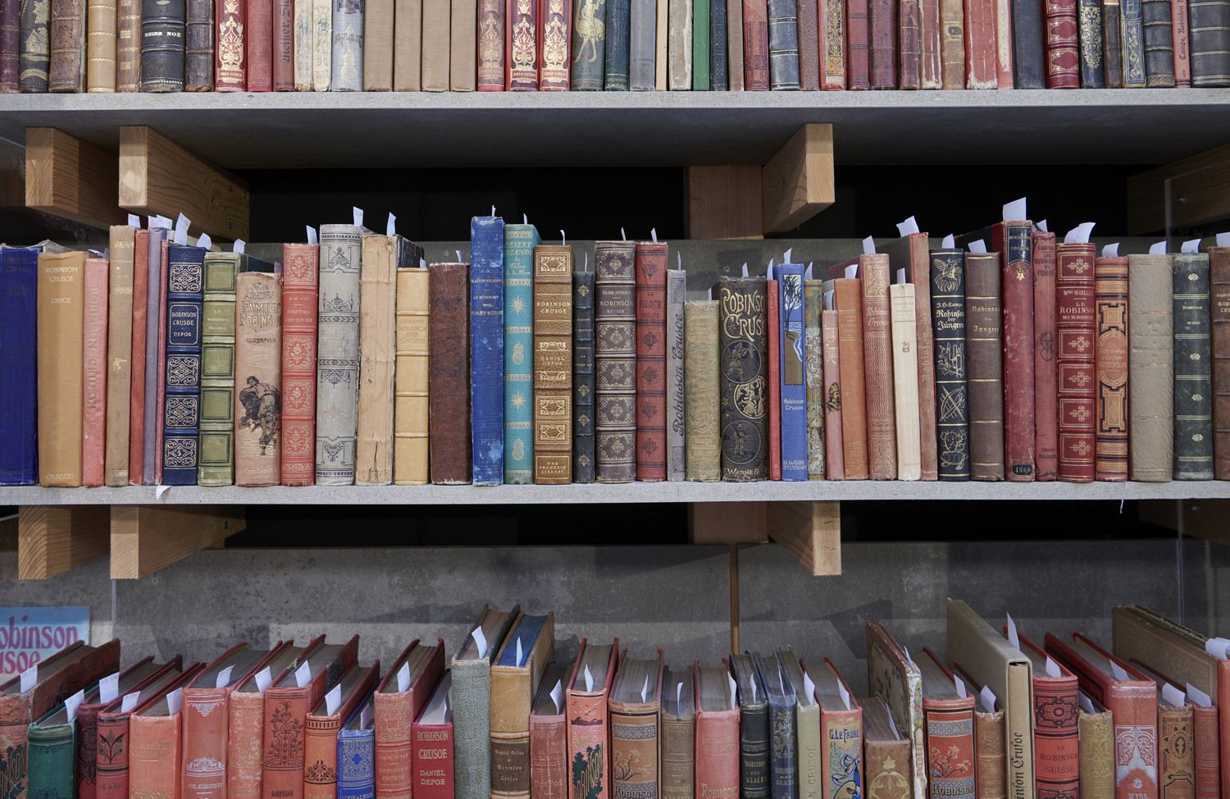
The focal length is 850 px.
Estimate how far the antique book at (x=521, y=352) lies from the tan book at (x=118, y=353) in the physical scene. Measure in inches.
12.8
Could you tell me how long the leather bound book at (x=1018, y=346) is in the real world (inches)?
8.4
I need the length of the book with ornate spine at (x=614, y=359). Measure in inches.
7.7
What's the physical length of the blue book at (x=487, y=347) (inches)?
8.5
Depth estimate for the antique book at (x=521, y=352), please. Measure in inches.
27.2
